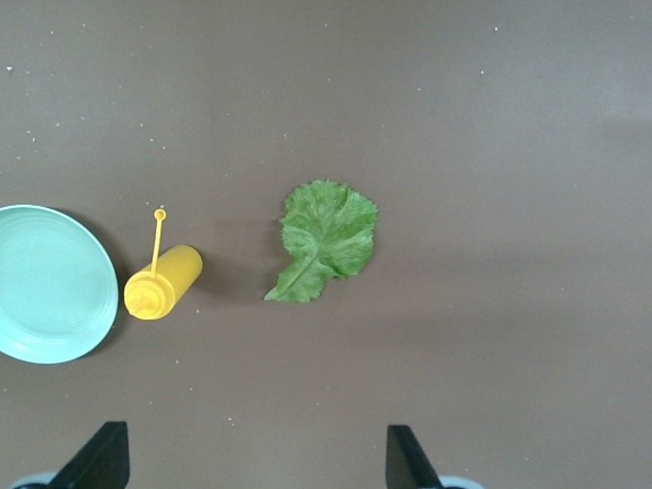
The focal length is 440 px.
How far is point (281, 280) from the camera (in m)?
0.54
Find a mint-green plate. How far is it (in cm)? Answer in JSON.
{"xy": [33, 278], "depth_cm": 54.4}
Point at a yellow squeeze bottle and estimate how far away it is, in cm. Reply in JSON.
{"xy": [155, 289], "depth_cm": 39.9}
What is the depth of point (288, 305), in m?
0.56
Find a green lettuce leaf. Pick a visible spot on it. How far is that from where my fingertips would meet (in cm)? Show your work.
Where the fingertips would meet: at (261, 435), depth: about 16.4 cm
Green lettuce leaf: at (329, 221), depth: about 52.4 cm
Ahead = object depth - fingertip depth = 52.4 - 16.4 = 36.0 cm
Right of the fingertips: about 5.6 cm
Down from the fingertips: about -12.4 cm
Distance = sqrt(ahead^2 + right^2 + down^2) = sqrt(36.0^2 + 5.6^2 + (-12.4)^2) = 38.5 cm
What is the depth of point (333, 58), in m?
0.49
